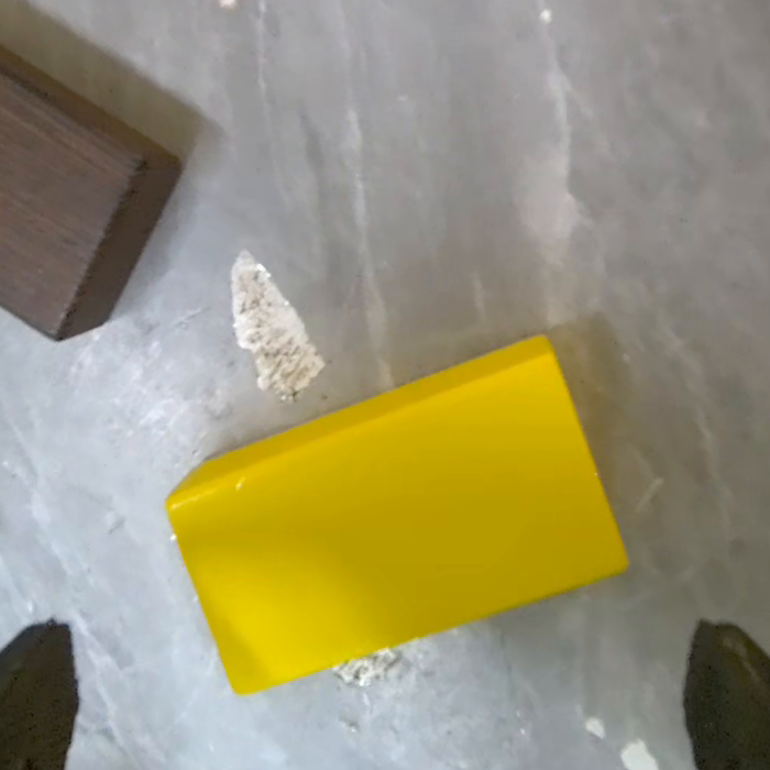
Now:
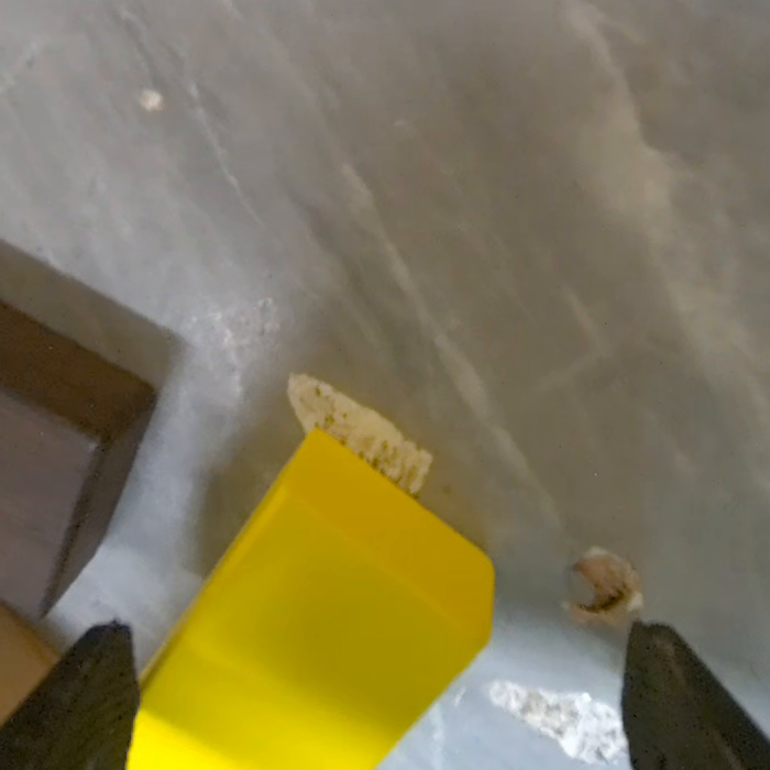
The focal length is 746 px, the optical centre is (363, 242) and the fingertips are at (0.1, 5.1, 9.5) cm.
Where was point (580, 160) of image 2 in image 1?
[519, 180]
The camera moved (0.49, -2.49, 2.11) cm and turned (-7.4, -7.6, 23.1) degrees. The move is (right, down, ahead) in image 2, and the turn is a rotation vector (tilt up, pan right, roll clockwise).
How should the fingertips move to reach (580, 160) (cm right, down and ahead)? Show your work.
Same point in image 1: (519, 180)
Lens distortion: small
With the camera's turn undone = (519, 180) rotated by (7.4, 7.6, -23.1) degrees = (569, -1)
Disparity in y = -1 - 160 = -161 px
Pixels from centre = -1 - 242 = -243 px
Depth = (focal length × move down - pixels from centre × move ahead) / disparity = (746 × (-2.49) - (-243) × 2.11) / (-161) = (-1857.54 - (-512.73)) / (-161) = -1344.81 / (-161) = 8.4 cm
Right of the camera = (x - centre x) × depth / focal length = (580 - 363) × 8.4 / 746 = 2.4 cm
Down from the camera = (y - centre y) × depth / focal length = (160 - 242) × 8.4 / 746 = -0.9 cm
Offset = (right, down, depth) - fingertips = (2.4, -0.9, 8.4) - (0.1, 5.1, 9.5) = (2.3, -6.0, -1.1) cm
Would the fingertips close on that exact spot? no
